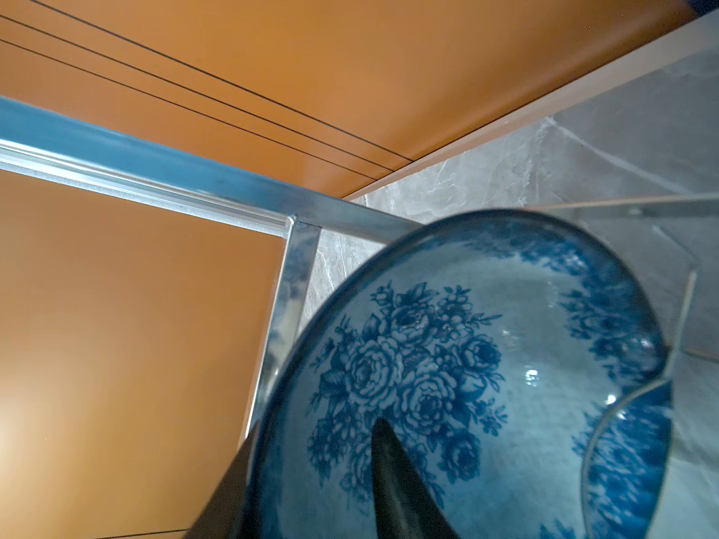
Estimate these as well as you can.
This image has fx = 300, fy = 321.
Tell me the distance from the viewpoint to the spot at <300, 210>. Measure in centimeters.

11.2 centimeters

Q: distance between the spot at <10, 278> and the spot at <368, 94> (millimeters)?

665 millimeters

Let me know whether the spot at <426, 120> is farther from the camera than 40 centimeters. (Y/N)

N

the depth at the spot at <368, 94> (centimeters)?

25.2 centimeters

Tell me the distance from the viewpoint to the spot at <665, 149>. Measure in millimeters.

144 millimeters

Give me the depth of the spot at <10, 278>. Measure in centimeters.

45.4 centimeters

